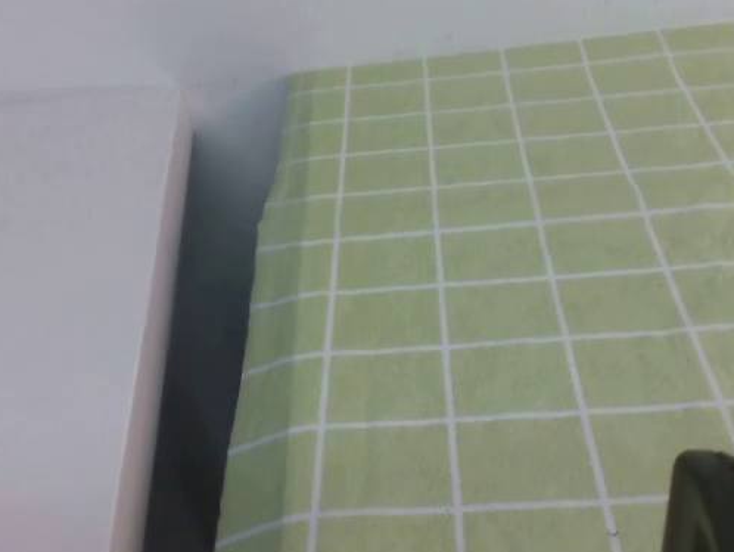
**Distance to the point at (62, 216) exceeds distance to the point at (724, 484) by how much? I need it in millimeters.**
401 mm

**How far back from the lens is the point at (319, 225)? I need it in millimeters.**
456 mm

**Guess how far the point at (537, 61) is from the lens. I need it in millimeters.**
567 mm

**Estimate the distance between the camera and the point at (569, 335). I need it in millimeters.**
364 mm

